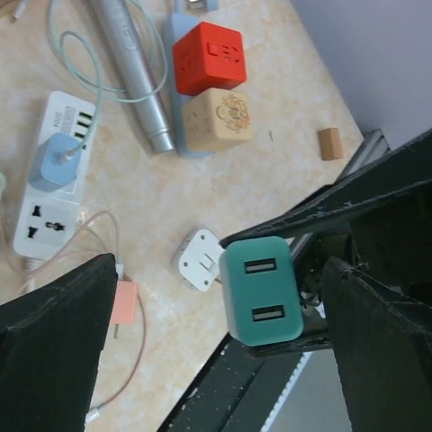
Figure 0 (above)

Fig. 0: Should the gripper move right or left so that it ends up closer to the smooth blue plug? left
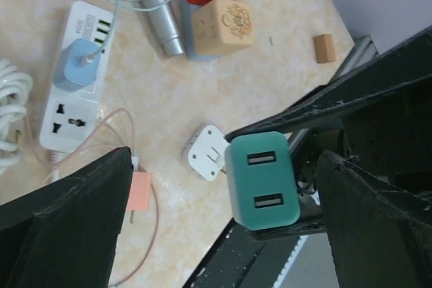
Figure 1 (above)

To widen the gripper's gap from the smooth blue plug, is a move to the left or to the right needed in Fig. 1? right
